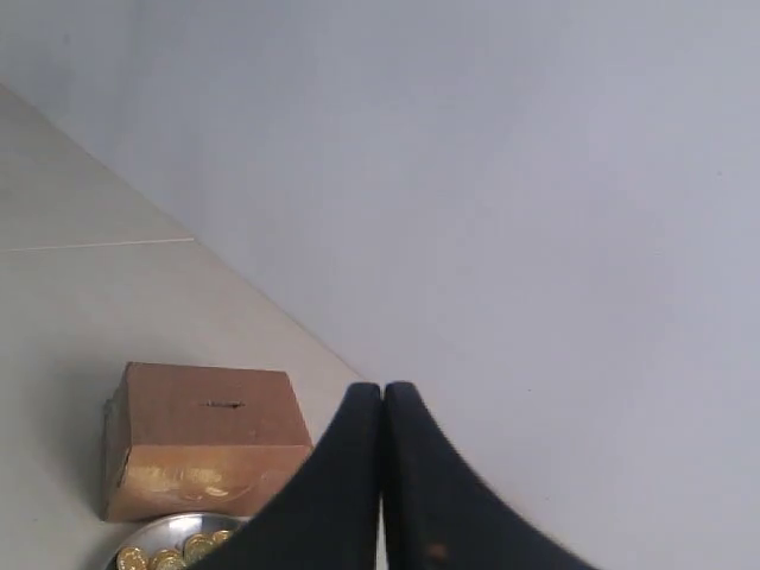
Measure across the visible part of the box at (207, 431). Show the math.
Actual size ~ 15.8 cm
Edge pixels: (207, 367), (207, 511)
Size in the image = 511 - 367 = 144 px
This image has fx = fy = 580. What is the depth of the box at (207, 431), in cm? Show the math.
Distance = focal length * actual size / size in the image = 580 * 15.8 / 144 = 63.6 cm
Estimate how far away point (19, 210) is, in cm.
107.7
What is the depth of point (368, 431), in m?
0.094
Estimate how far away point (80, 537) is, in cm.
57.8
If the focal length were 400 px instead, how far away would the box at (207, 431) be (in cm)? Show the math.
Distance = focal length * actual size / size in the image = 400 * 15.8 / 144 = 43.9 cm
